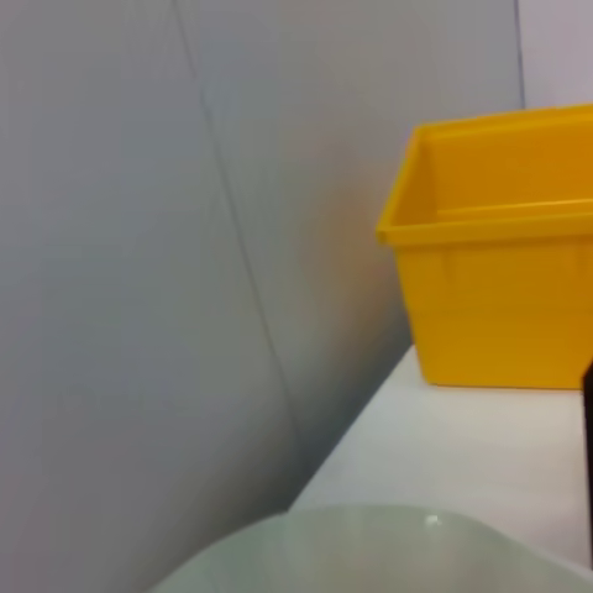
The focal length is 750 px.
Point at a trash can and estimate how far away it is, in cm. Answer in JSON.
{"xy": [497, 271], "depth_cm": 39.9}
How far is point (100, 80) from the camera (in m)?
0.33
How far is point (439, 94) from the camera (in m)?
0.56
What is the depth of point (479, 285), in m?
0.41
